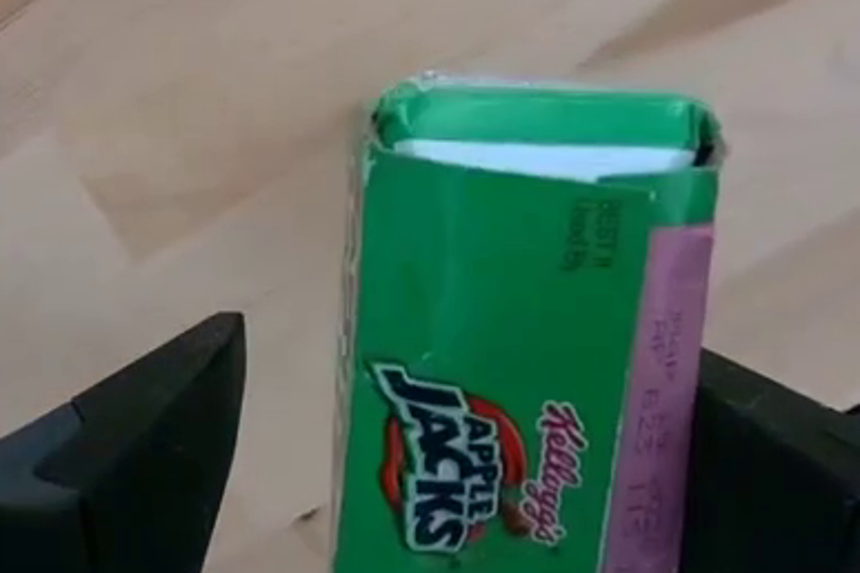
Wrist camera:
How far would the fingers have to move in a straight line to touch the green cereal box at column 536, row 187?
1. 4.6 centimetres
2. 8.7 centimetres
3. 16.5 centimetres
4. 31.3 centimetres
1. 4.6 centimetres
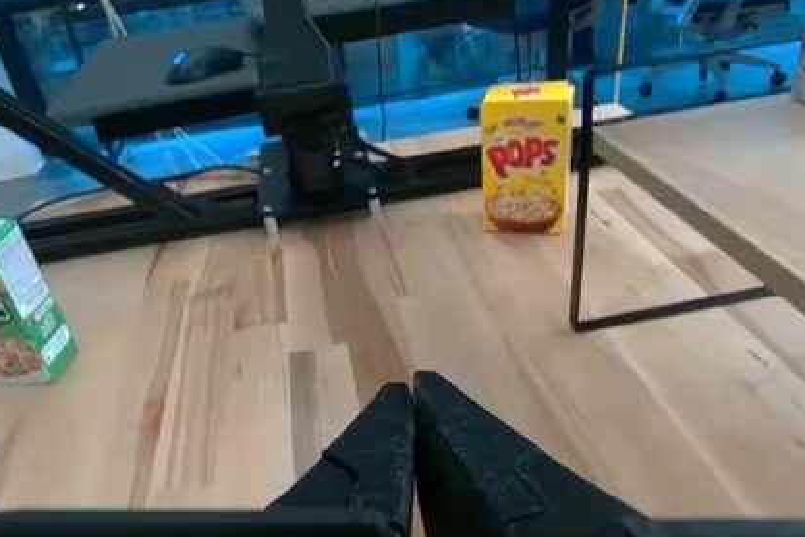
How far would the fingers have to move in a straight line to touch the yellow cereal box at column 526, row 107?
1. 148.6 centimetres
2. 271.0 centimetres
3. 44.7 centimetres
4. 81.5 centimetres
3. 44.7 centimetres
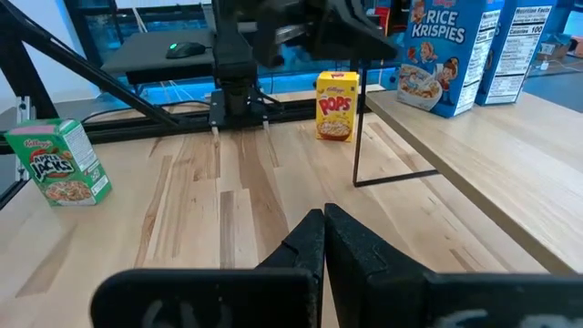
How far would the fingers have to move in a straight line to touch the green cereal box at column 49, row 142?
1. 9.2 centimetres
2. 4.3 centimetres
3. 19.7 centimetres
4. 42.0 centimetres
4. 42.0 centimetres
